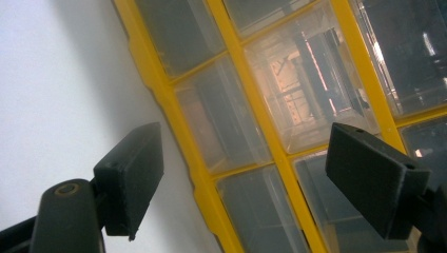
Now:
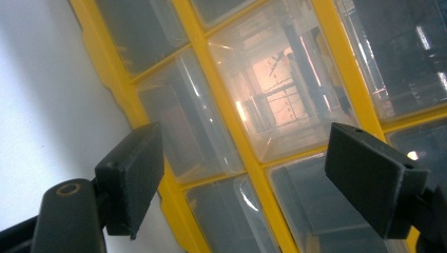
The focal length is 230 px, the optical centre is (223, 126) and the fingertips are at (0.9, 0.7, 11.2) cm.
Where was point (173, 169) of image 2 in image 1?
[205, 160]
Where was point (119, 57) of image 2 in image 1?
[160, 61]
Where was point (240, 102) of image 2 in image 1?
[268, 100]
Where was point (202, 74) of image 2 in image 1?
[238, 76]
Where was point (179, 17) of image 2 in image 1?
[219, 28]
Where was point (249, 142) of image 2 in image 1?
[277, 135]
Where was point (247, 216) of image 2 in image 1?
[275, 203]
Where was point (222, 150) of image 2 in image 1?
[254, 142]
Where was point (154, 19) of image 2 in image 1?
[195, 29]
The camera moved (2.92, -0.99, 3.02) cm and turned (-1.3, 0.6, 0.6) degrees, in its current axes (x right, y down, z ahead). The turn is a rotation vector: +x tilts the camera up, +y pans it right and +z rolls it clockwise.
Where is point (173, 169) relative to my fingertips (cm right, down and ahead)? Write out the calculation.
Match in image 1: (205, 160)
Lens distortion: small
Corrected for the turn = (205, 160) rotated by (1.3, -0.6, -0.6) degrees = (203, 155)
Shift in x = 203 - 173 = 30 px
Pixels from centre = 203 - 223 = -20 px
Depth = (focal length · move right - pixels from centre · move ahead) / shift = (230 · 2.92 - (-20) · 3.02) / 30 = (671.6 - (-60.4)) / 30 = 732 / 30 = 24.4 cm
Right of the camera = (x - centre x) · depth / focal length = (173 - 223) · 24.4 / 230 = -5.3 cm
Down from the camera = (y - centre y) · depth / focal length = (169 - 126) · 24.4 / 230 = 4.6 cm
Offset = (right, down, depth) - fingertips = (-5.3, 4.6, 24.4) - (0.9, 0.7, 11.2) = (-6.2, 3.9, 13.2) cm
Between the fingers? no
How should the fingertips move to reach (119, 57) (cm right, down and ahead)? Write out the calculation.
Match in image 1: (160, 61)
Lens distortion: small
Corrected for the turn = (160, 61) rotated by (1.3, -0.6, -0.6) degrees = (156, 56)
Shift in x = 156 - 119 = 37 px
Pixels from centre = 156 - 223 = -67 px
Depth = (focal length · move right - pixels from centre · move ahead) / shift = (230 · 2.92 - (-67) · 3.02) / 37 = (671.6 - (-202.34)) / 37 = 873.94 / 37 = 23.6 cm
Right of the camera = (x - centre x) · depth / focal length = (119 - 223) · 23.6 / 230 = -10.7 cm
Down from the camera = (y - centre y) · depth / focal length = (57 - 126) · 23.6 / 230 = -7.1 cm
Offset = (right, down, depth) - fingertips = (-10.7, -7.1, 23.6) - (0.9, 0.7, 11.2) = (-11.6, -7.8, 12.4) cm
Between the fingers? no
